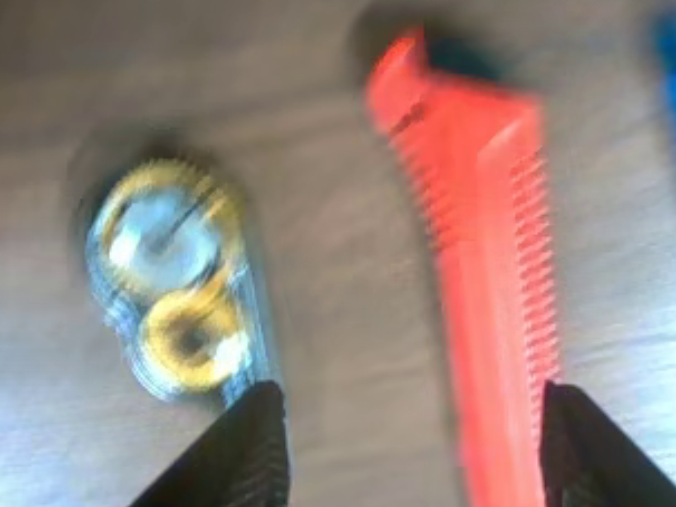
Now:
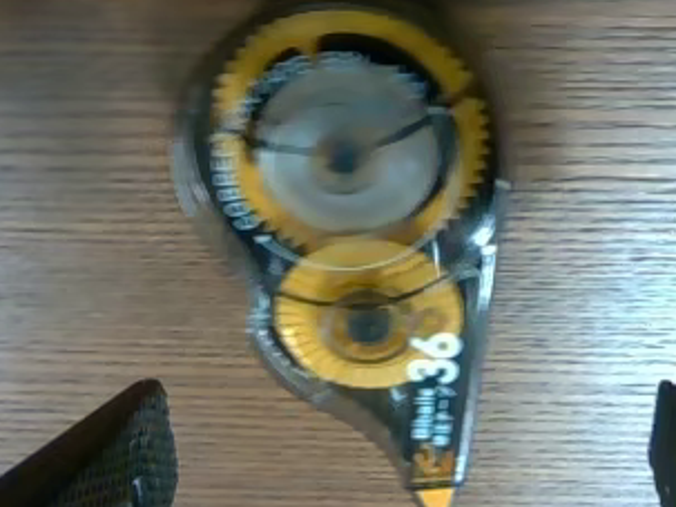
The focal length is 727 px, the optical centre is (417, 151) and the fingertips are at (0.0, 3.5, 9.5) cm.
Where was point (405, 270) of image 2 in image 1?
[203, 304]
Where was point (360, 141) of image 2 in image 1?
[168, 235]
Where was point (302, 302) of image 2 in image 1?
[155, 332]
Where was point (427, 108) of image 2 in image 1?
[199, 210]
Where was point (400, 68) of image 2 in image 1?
[183, 193]
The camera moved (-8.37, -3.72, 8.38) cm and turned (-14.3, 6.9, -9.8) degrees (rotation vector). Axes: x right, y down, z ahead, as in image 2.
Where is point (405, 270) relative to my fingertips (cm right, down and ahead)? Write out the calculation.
Same point in image 1: (203, 304)
Lens distortion: small
Corrected for the turn = (203, 304) rotated by (14.3, -6.9, 9.8) degrees = (100, 76)
Shift in x = 100 - 405 = -305 px
Pixels from centre = 100 - 417 = -317 px
Depth = (focal length * move right - pixels from centre * move ahead) / shift = (727 * (-8.37) - (-317) * 8.38) / (-305) = (-6084.99 - (-2656.46)) / (-305) = -3428.53 / (-305) = 11.2 cm
Right of the camera = (x - centre x) * depth / focal length = (405 - 417) * 11.2 / 727 = -0.2 cm
Down from the camera = (y - centre y) * depth / focal length = (270 - 151) * 11.2 / 727 = 1.8 cm
Offset = (right, down, depth) - fingertips = (-0.2, 1.8, 11.2) - (0.0, 3.5, 9.5) = (-0.2, -1.7, 1.7) cm
Between the fingers? no
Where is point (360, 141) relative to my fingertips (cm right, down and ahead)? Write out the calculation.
Same point in image 1: (168, 235)
Lens distortion: small
Corrected for the turn = (168, 235) rotated by (14.3, -6.9, 9.8) degrees = (67, -2)
Shift in x = 67 - 360 = -293 px
Pixels from centre = 67 - 417 = -350 px
Depth = (focal length * move right - pixels from centre * move ahead) / shift = (727 * (-8.37) - (-350) * 8.38) / (-293) = (-6084.99 - (-2933)) / (-293) = -3151.99 / (-293) = 10.8 cm
Right of the camera = (x - centre x) * depth / focal length = (360 - 417) * 10.8 / 727 = -0.8 cm
Down from the camera = (y - centre y) * depth / focal length = (141 - 151) * 10.8 / 727 = -0.1 cm
Offset = (right, down, depth) - fingertips = (-0.8, -0.1, 10.8) - (0.0, 3.5, 9.5) = (-0.8, -3.6, 1.3) cm
Between the fingers? no
